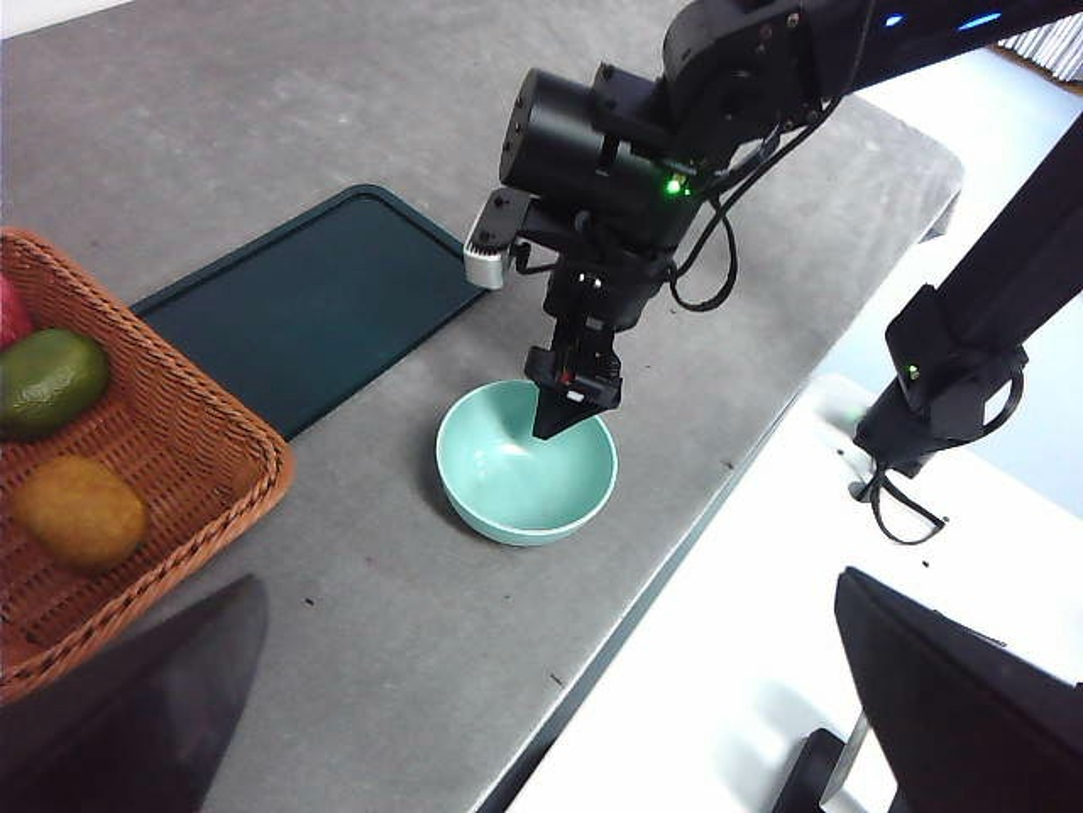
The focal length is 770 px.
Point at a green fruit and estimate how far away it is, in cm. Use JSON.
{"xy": [49, 381], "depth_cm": 46.5}
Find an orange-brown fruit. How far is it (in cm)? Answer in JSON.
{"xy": [76, 510], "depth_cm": 42.2}
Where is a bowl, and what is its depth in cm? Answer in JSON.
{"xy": [510, 492], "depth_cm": 54.3}
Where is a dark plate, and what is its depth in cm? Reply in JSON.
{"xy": [324, 297], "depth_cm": 61.6}
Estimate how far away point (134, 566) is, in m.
0.460
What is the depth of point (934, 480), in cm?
62.4
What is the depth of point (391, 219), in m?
0.684
